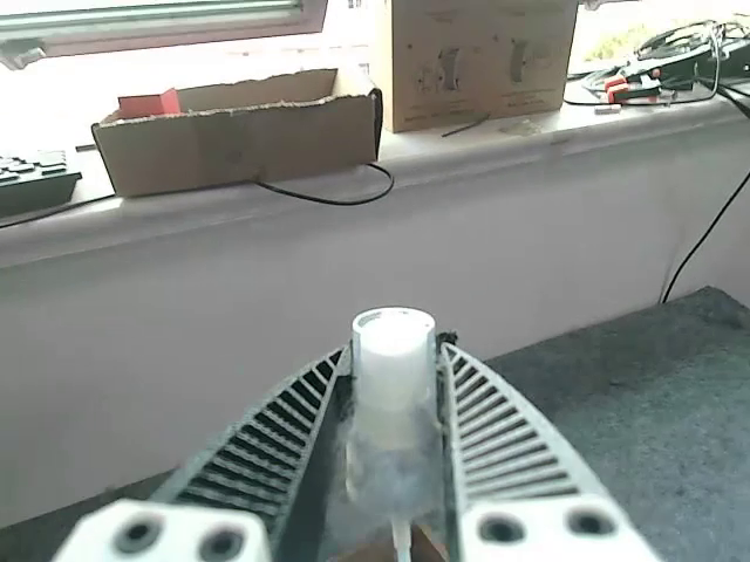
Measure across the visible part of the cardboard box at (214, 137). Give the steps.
Physical span ≈ 18.1 cm
Opposite edges: (100, 154), (381, 113)
Apparent span = √((381 − 100)² + (154 − 113)²) = 284 px
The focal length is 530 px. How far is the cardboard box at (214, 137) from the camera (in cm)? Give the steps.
Distance = focal length × physical span / apparent span = 530 × 18.1 / 284 = 33.8 cm
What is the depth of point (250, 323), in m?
0.455
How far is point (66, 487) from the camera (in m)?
0.452
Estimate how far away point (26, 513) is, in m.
0.446
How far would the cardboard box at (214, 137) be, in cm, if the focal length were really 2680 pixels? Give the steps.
Distance = focal length × physical span / apparent span = 2680 × 18.1 / 284 = 170.8 cm
